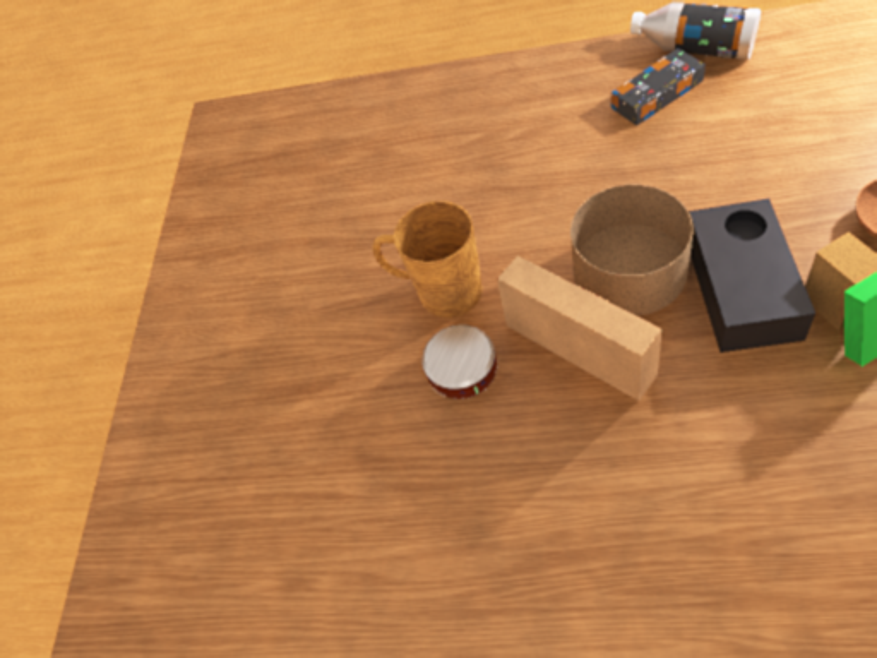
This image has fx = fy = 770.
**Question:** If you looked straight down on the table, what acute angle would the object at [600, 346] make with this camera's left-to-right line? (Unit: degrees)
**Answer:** About 40 deg

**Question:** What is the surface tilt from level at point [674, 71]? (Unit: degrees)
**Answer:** About 1 deg

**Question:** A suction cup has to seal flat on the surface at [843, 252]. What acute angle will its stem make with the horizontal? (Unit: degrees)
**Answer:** About 90 deg

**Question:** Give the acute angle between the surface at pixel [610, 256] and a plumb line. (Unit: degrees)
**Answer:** About 90 deg

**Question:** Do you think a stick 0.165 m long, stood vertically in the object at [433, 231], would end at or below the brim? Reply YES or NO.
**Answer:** NO

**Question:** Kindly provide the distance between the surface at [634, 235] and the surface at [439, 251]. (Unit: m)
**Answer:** About 0.245 m

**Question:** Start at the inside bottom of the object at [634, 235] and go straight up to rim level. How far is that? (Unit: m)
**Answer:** About 0.071 m

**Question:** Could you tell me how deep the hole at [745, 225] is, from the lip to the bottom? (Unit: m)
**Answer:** About 0.018 m

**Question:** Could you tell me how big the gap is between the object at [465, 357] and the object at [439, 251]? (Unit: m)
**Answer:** About 0.031 m

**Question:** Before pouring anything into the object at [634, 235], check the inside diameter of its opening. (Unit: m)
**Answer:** About 0.133 m

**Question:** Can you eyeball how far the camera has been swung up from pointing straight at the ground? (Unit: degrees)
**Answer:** About 35 deg

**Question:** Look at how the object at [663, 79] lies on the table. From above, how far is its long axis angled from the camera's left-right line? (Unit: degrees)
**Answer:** About 35 deg

